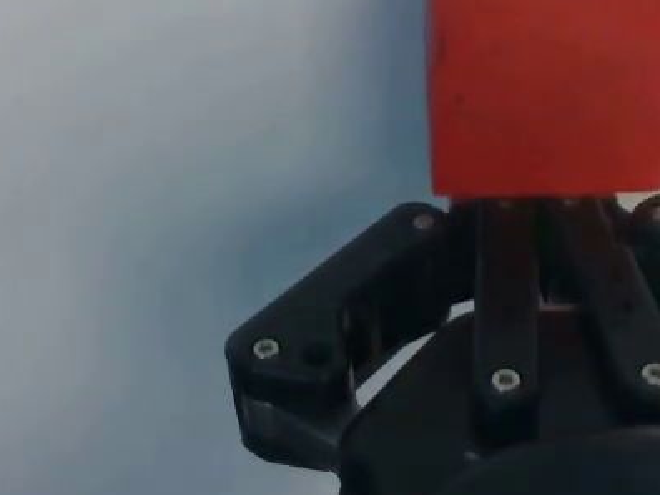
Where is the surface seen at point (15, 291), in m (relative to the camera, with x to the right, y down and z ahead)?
(-0.089, 0.013, 0.297)

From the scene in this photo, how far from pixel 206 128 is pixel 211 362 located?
81 mm

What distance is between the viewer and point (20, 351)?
0.310m

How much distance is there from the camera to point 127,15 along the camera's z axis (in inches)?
9.71

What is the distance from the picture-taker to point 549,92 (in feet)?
0.608

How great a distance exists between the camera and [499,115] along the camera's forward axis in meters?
0.189

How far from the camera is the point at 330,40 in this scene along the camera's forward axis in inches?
9.69

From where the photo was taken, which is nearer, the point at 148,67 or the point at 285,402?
the point at 285,402

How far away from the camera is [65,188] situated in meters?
0.276

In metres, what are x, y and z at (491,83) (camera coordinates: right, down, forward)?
(0.030, -0.030, 0.186)

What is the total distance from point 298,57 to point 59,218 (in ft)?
0.271

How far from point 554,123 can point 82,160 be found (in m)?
0.134

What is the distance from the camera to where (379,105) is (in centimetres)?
25.6

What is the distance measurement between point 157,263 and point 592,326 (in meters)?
0.163

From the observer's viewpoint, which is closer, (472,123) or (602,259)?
(602,259)

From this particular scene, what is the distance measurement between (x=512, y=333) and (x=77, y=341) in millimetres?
189

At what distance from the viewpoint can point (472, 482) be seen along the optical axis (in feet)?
0.396

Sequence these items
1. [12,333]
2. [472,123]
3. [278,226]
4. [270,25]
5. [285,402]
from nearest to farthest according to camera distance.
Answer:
[285,402] < [472,123] < [270,25] < [278,226] < [12,333]

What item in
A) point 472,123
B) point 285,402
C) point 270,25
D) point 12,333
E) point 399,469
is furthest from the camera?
point 12,333

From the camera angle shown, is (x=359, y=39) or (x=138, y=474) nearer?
(x=359, y=39)

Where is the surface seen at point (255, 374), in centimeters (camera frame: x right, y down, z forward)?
(-1.2, 2.0, 15.9)

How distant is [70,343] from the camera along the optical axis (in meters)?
0.307
